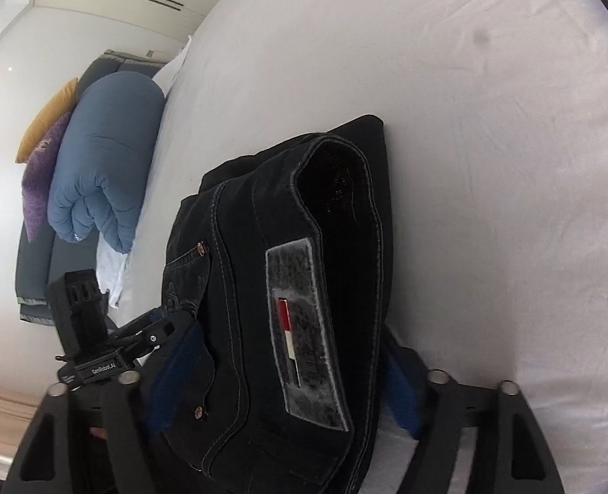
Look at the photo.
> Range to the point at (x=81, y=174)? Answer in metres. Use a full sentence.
The estimated depth of the point at (x=81, y=174) from the camera is 0.740 meters.
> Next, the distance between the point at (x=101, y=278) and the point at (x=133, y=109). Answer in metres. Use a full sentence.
In the real scene, the point at (x=101, y=278) and the point at (x=133, y=109) are separated by 1.002 meters, point to point.
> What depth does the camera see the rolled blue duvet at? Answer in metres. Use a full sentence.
By my estimate, the rolled blue duvet is 0.783 meters from the camera.
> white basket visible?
no
